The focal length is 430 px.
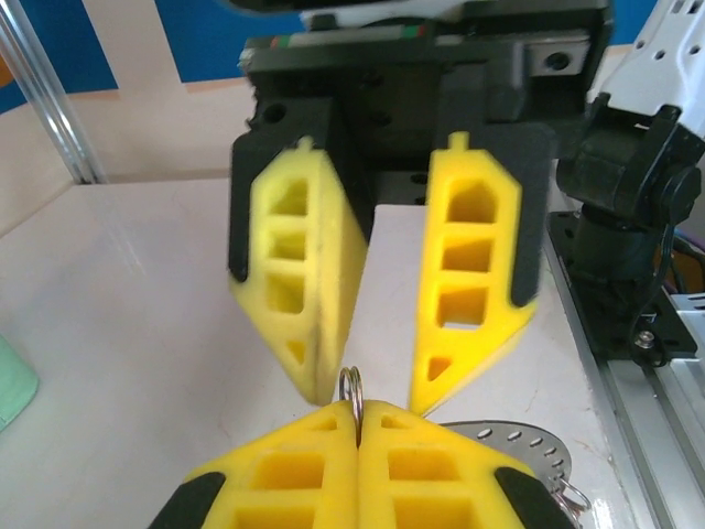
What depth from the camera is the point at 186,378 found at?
1.167ft

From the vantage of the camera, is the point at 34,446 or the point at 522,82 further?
the point at 34,446

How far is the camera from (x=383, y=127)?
0.406ft

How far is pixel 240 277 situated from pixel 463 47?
0.248ft

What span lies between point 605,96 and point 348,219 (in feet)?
0.918

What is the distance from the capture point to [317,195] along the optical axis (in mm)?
104

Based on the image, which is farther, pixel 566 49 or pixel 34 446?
pixel 34 446

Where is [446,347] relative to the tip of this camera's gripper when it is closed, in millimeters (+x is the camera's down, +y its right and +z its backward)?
(-16, 19, -3)

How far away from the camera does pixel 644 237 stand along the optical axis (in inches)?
13.05

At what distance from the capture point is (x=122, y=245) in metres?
0.542

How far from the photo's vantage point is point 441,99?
0.319ft

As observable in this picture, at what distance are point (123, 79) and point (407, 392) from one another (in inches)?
26.10

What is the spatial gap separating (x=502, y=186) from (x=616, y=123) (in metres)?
0.274

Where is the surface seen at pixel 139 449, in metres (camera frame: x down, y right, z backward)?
(0.133, -0.153, -0.308)

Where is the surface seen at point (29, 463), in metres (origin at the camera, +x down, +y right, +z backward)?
(0.143, -0.233, -0.309)

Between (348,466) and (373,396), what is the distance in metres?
0.264

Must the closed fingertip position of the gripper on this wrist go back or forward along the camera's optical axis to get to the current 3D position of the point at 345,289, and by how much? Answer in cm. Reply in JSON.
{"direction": "forward", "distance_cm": 3.0}

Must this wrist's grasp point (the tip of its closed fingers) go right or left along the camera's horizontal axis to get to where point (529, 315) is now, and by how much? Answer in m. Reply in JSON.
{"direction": "right", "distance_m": 0.036}

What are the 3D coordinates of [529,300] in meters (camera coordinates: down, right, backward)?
(0.008, 0.037, -0.092)

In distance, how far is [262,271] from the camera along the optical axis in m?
0.107

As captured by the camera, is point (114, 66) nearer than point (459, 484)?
No

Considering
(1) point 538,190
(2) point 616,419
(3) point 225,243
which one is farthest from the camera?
(3) point 225,243

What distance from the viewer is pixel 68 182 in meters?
0.758

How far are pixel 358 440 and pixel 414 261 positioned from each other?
0.376m

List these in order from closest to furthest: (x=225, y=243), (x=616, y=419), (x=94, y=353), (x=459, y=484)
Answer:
(x=459, y=484)
(x=616, y=419)
(x=94, y=353)
(x=225, y=243)

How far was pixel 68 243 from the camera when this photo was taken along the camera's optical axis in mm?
563

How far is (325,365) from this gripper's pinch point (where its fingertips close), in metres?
0.020
